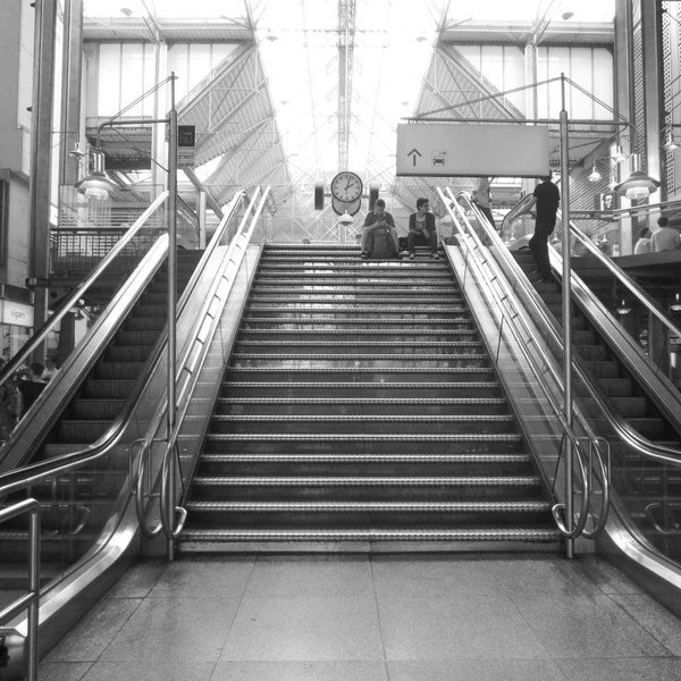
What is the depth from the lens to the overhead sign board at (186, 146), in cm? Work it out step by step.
Edge pixels: (186, 124), (186, 167)
Real size across the view ~ 36.7 cm
Size in the image = 167 - 124 = 43 px
Focal length ~ 660 px
Depth = focal length * real size / size in the image = 660 * 36.7 / 43 = 563.3 cm
